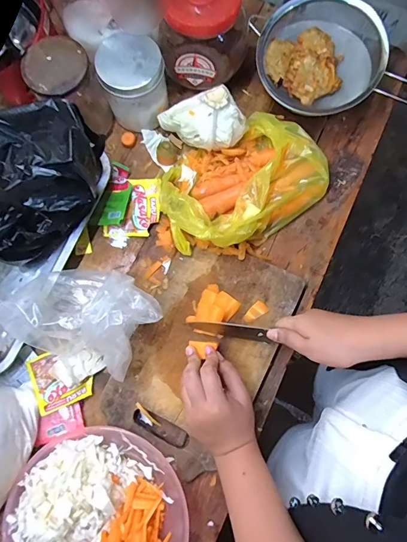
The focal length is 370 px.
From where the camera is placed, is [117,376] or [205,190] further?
[205,190]

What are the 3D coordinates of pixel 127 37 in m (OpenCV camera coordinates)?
(-0.102, -0.315, 0.503)

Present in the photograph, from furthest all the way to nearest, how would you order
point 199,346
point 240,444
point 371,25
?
point 371,25, point 199,346, point 240,444

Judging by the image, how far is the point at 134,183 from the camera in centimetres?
55.4

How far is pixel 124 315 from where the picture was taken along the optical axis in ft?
1.299

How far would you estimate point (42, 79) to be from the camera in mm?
451

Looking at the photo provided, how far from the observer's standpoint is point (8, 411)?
1.450ft

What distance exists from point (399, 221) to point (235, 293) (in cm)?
105.3

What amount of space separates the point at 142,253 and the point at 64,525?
1.125 ft

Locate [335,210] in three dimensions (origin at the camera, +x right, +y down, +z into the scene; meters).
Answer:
(0.195, -0.089, 0.549)

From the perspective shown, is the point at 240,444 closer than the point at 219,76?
Yes

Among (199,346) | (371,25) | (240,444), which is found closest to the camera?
(240,444)

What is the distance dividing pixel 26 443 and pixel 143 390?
15.2 centimetres

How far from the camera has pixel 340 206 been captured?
1.803 ft

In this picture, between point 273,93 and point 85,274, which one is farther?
point 273,93

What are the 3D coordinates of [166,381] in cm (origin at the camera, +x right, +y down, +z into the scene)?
(-4.8, 14.6, 49.0)

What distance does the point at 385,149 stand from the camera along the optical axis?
1.383 metres

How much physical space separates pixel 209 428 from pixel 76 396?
7.48 inches

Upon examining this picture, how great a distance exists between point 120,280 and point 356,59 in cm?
46.5

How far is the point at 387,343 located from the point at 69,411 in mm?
396

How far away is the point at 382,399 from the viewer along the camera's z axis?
0.367 m

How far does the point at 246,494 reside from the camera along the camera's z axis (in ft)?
1.242

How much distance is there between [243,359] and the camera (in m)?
0.493
